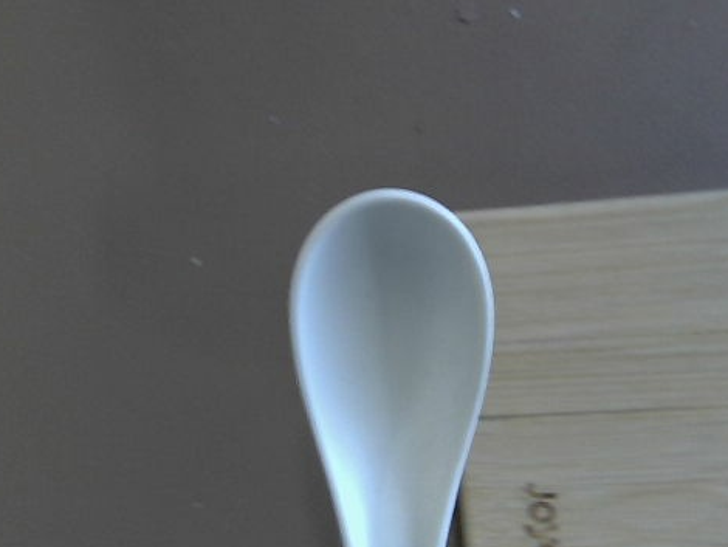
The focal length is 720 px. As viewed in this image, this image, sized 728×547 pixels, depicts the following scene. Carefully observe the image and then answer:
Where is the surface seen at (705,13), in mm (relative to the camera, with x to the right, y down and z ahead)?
(109, -83, 229)

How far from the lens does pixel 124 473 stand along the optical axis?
25.7 centimetres

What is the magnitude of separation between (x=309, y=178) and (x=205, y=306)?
5.8 centimetres

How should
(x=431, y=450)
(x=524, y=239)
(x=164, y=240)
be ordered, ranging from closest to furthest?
(x=431, y=450) → (x=524, y=239) → (x=164, y=240)

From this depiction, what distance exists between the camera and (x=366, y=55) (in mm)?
239

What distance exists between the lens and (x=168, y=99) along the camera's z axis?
245 mm

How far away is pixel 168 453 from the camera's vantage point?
255 mm

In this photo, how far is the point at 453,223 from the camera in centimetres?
18.7

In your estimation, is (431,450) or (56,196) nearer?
(431,450)

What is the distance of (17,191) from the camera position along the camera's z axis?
0.252 metres

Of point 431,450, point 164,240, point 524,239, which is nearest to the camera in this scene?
point 431,450

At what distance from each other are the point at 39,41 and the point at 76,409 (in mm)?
133

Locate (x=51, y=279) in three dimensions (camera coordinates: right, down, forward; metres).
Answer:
(-0.113, 0.002, 0.254)

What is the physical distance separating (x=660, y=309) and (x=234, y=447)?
147mm

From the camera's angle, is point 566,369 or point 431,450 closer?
point 431,450

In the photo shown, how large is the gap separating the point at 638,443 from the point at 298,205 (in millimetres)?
131

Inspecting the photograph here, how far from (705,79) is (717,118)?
0.013 metres

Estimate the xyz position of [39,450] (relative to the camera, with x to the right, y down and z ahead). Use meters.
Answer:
(-0.118, 0.064, 0.259)

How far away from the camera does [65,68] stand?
247mm

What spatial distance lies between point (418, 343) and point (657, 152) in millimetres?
127

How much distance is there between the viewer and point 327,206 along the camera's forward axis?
0.800 ft

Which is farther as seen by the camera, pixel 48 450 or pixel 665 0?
pixel 48 450

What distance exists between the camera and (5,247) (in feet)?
0.833
